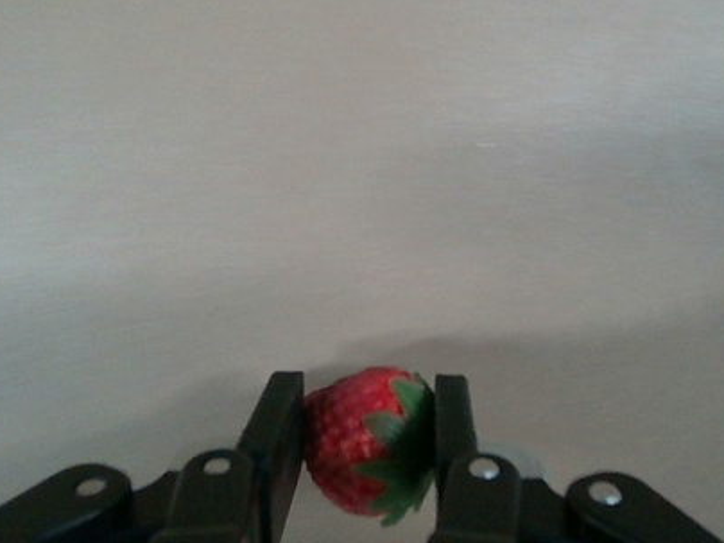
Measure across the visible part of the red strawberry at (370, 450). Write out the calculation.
True span ≈ 3.1 cm
Edge pixels: (370, 368), (370, 517)
Span in pixels = 517 − 368 = 149 px
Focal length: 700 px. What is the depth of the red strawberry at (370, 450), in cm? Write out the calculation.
Distance = focal length × true span / span in pixels = 700 × 3.1 / 149 = 14.6 cm
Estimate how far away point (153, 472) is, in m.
0.18
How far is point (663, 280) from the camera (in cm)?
19.6
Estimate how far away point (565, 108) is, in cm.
19.7
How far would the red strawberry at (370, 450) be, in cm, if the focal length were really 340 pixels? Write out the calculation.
Distance = focal length × true span / span in pixels = 340 × 3.1 / 149 = 7.1 cm
